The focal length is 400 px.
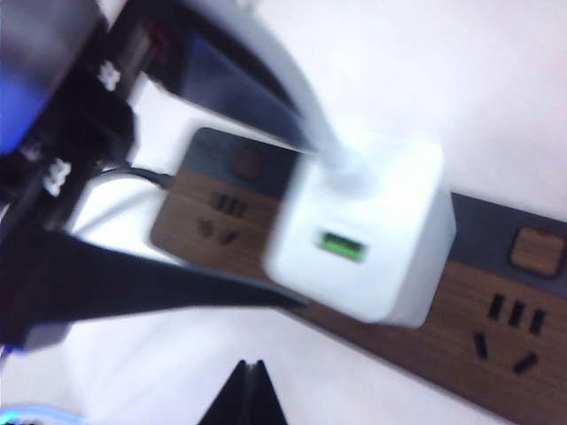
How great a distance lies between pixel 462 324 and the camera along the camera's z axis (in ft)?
0.520

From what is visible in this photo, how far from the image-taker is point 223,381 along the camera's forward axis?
0.744 ft

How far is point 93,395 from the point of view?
0.855ft

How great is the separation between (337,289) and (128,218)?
0.732ft

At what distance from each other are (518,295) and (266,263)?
0.358 feet

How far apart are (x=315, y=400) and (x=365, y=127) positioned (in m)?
0.152

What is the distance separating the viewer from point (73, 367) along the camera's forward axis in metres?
0.275

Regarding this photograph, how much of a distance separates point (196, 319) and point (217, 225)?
0.066 m

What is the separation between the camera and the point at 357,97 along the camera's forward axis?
24.6cm

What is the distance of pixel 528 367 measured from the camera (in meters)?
0.147

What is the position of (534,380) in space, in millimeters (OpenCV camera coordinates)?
(89, 61, 145)

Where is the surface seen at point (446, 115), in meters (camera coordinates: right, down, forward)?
(0.085, -0.052, 0.220)

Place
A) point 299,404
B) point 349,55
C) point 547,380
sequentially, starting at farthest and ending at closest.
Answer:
point 349,55, point 299,404, point 547,380

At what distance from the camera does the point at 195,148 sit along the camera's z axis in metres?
0.240

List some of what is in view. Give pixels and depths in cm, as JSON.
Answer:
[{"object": "charger", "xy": [363, 240], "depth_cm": 11.6}]

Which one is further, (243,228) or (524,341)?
(243,228)

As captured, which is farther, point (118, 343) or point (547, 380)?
point (118, 343)

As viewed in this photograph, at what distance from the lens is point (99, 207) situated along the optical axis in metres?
0.310
